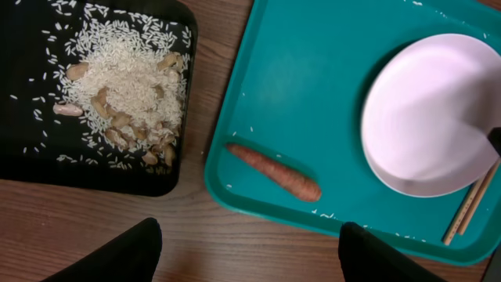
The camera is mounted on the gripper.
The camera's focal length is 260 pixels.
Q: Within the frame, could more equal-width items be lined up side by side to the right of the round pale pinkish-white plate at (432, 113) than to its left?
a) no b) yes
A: a
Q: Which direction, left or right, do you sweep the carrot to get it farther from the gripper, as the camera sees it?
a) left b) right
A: b
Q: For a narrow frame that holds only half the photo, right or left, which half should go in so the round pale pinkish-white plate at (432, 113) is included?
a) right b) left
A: a
